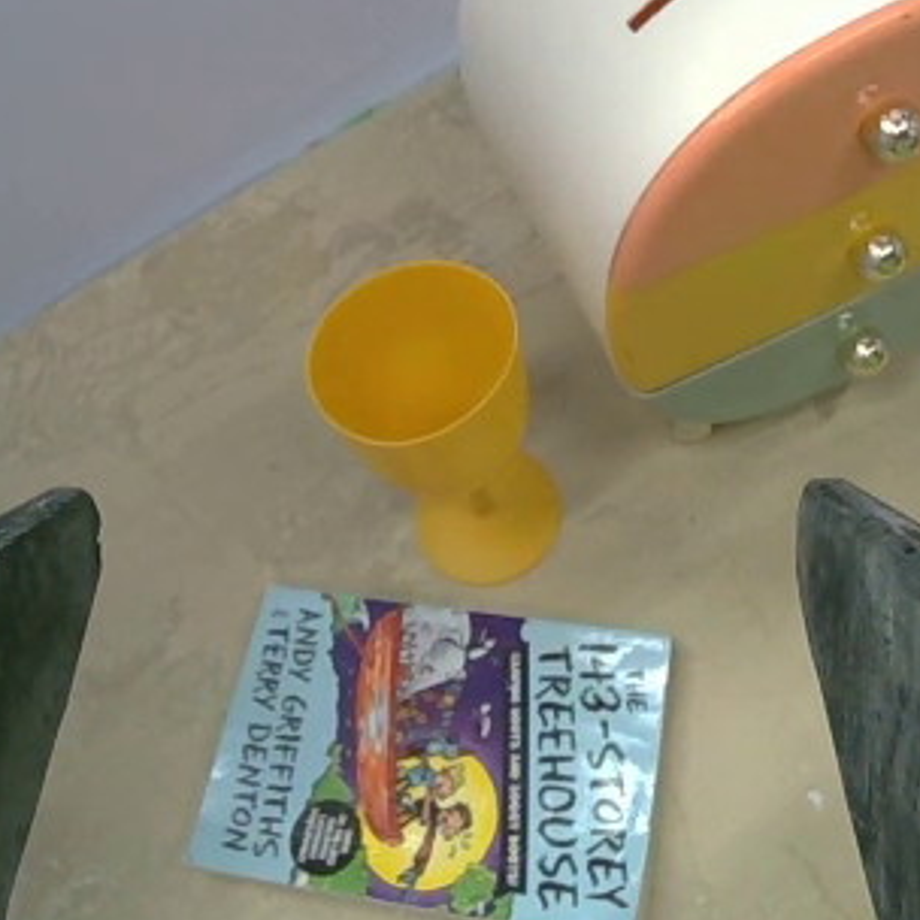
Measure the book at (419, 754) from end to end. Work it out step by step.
True size ≈ 19.7 cm
Edges: (227, 722), (653, 793)
Apparent size = √((653 − 227)² + (793 − 722)²) = 432 px
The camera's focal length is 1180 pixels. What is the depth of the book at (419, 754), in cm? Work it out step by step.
Distance = focal length × true size / apparent size = 1180 × 19.7 / 432 = 53.8 cm
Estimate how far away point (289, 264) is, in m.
0.71
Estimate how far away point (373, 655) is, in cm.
54.9
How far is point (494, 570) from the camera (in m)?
0.58
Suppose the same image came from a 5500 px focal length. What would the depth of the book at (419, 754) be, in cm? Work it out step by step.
Distance = focal length × true size / apparent size = 5500 × 19.7 / 432 = 250.8 cm
